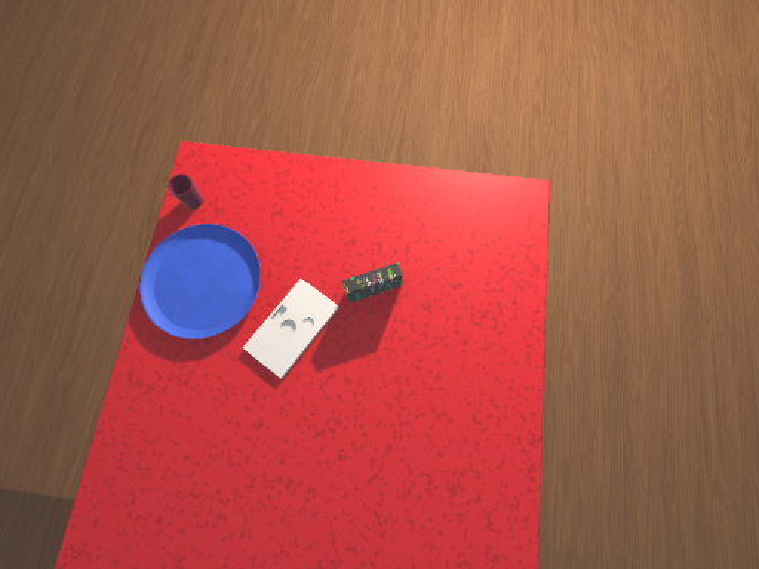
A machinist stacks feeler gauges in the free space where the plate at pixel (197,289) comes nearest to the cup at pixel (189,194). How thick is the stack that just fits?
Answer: roughly 46 mm
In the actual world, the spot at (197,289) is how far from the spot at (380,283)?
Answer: roughly 370 mm
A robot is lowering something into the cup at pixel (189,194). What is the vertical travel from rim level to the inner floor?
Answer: roughly 66 mm
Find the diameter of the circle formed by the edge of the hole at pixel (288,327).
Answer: roughly 31 mm
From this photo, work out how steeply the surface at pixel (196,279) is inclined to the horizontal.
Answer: roughly 0 degrees
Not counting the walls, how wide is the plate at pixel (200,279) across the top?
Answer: roughly 237 mm
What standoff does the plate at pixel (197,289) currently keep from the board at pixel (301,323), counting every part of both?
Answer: roughly 36 mm
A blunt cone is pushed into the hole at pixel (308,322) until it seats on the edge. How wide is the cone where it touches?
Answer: roughly 22 mm
